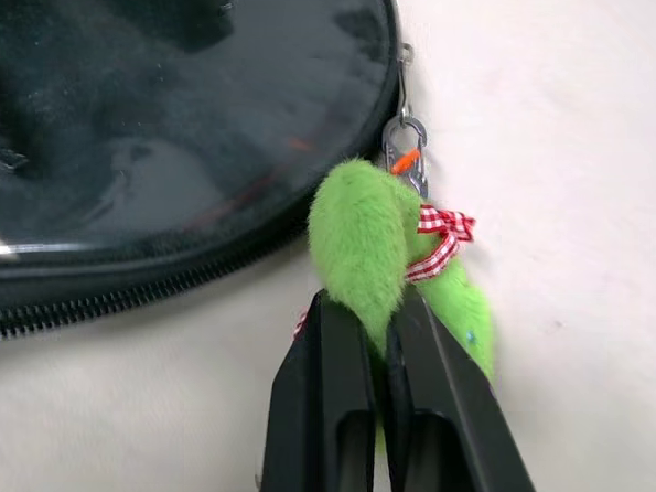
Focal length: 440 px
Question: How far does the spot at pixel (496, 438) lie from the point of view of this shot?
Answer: About 6.1 cm.

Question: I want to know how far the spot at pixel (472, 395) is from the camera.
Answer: About 6.4 cm.

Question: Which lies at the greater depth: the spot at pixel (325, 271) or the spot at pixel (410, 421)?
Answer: The spot at pixel (325, 271).

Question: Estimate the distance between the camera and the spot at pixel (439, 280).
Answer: About 10.6 cm.

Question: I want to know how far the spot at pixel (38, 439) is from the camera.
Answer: About 9.2 cm.

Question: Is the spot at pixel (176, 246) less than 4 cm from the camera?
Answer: No.

